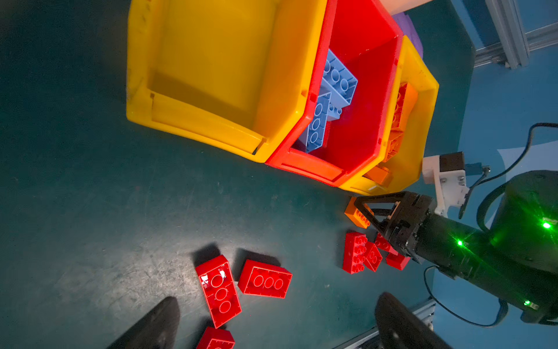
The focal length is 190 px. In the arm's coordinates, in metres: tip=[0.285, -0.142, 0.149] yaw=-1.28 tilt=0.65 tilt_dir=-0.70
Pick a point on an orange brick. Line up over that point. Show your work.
Orange brick: pixel (352, 216)
Spot straight below the gripper: (203, 224)
Offset right in the picture ≈ 0.240 m
Offset up in the picture ≈ -0.024 m, after correcting for the viewing angle (in raw pixels, the point is above the landing spot)
Picture right, in the arm's axes = (cos(yaw), sin(yaw)) = (cos(-1.28), sin(-1.28)) = (0.287, -0.958)
Picture up, in the arm's axes = (-sin(yaw), cos(yaw)) = (0.958, 0.287)
Move = offset right × picture right + offset up × picture up = 0.240 × (0.287, -0.958) + (-0.024) × (0.958, 0.287) = (0.046, -0.237) m
Goal = tip + move = (0.285, -0.142) + (0.046, -0.237) = (0.331, -0.379) m
Length of the move = √(0.046² + (-0.237)²) = 0.241 m
Lined up already (within 0.02 m)? 0.241 ≥ 0.02, so no
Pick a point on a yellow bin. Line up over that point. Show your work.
Yellow bin: pixel (429, 90)
Spot straight below the gripper: (203, 224)
Offset right in the picture ≈ 0.317 m
Offset up in the picture ≈ 0.163 m
Picture right, in the arm's axes = (cos(yaw), sin(yaw)) = (cos(-1.28), sin(-1.28)) = (0.287, -0.958)
Picture up, in the arm's axes = (-sin(yaw), cos(yaw)) = (0.958, 0.287)
Move = offset right × picture right + offset up × picture up = 0.317 × (0.287, -0.958) + 0.163 × (0.958, 0.287) = (0.247, -0.257) m
Goal = tip + move = (0.285, -0.142) + (0.247, -0.257) = (0.532, -0.399) m
Length of the move = √(0.247² + (-0.257)²) = 0.356 m
Lined up already (within 0.02 m)? 0.356 ≥ 0.02, so no
